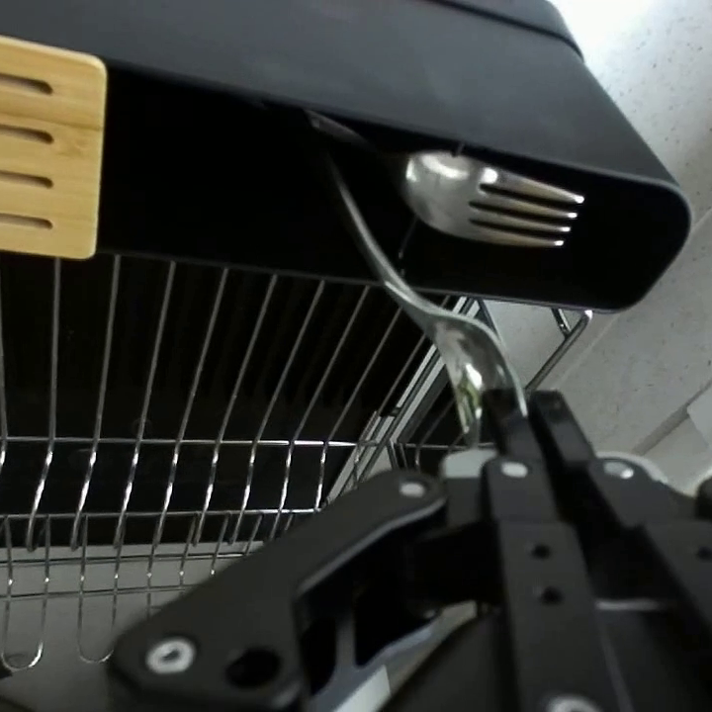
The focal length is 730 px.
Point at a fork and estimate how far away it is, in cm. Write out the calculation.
Pixel: (486, 198)
Edges: (392, 173), (569, 232)
Size in the image = sqrt((569 - 392)**2 + (232 - 173)**2) = 187 px
True size ~ 5.9 cm
Distance from the camera = focal length * true size / size in the image = 730 * 5.9 / 187 = 23.0 cm
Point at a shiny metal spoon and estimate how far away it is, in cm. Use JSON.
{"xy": [478, 361], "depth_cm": 16.3}
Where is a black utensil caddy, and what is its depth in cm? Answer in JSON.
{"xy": [384, 59], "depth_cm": 22.7}
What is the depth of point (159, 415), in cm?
43.9
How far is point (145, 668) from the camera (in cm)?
8.1
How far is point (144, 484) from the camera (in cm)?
48.3
